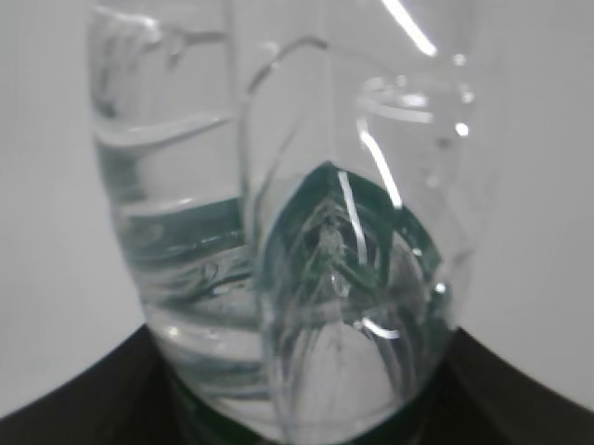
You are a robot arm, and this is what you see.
[INFO] est. distance the surface at (538, 193) to the surface at (580, 187): 2.2 centimeters.
[INFO] depth of the surface at (538, 193): 26.7 centimeters.
[INFO] the surface at (41, 19) depth from viewpoint: 28.6 centimeters.
